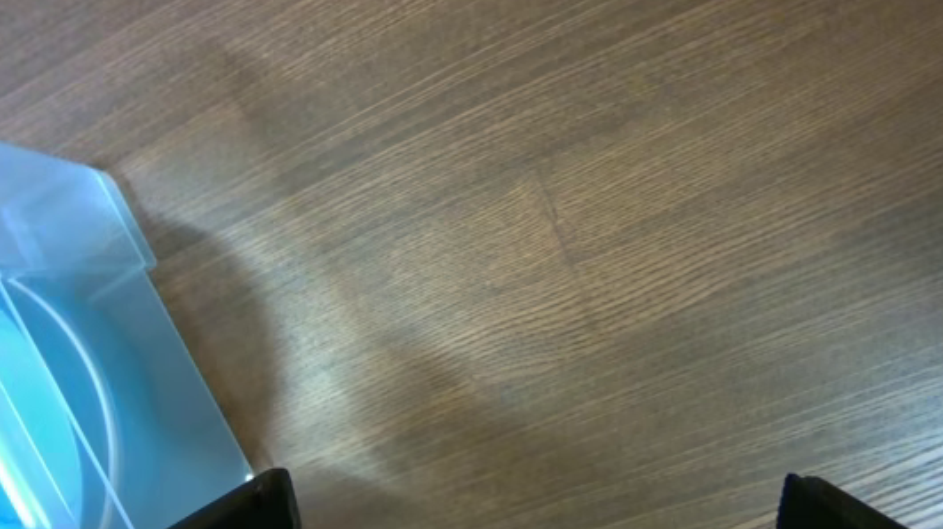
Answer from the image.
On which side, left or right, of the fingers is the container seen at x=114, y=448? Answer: left
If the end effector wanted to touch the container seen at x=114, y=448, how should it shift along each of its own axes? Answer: 20.8 cm to the left; 11.0 cm down; 14.1 cm forward
